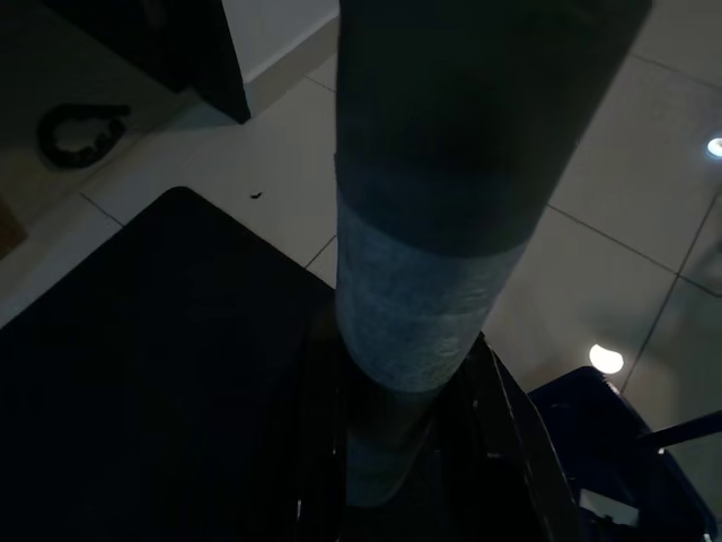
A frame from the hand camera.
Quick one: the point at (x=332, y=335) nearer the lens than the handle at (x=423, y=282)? No.
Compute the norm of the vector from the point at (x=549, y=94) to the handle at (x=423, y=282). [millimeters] Roughly 24 millimeters.
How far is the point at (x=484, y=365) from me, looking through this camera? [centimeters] 7.3 centimeters from the camera.
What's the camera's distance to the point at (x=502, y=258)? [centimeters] Estimated at 5.5 centimeters.
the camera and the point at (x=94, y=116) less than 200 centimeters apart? Yes.
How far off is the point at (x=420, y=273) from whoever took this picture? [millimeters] It's roughly 53 millimeters from the lens.
